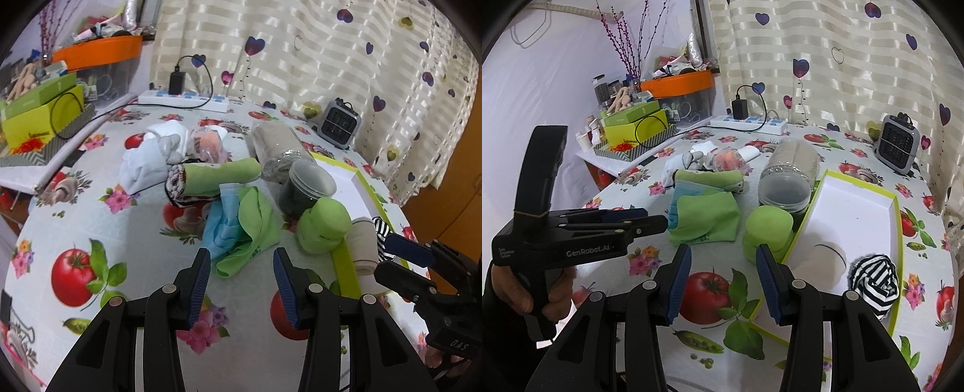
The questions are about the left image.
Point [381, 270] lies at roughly 9.4 cm from the camera.
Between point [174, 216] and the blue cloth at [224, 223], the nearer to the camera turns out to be the blue cloth at [224, 223].
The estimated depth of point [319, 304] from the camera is 6.4 cm.
